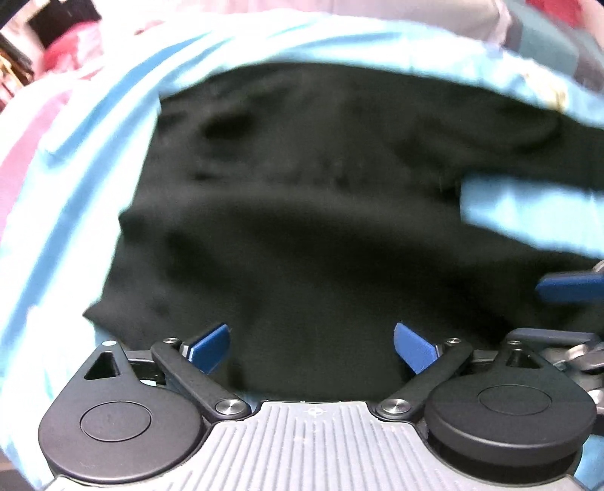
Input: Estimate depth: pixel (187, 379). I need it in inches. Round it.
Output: 3 inches
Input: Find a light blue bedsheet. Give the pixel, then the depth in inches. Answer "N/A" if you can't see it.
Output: (76, 196), 8 inches
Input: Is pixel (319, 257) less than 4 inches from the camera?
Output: nope
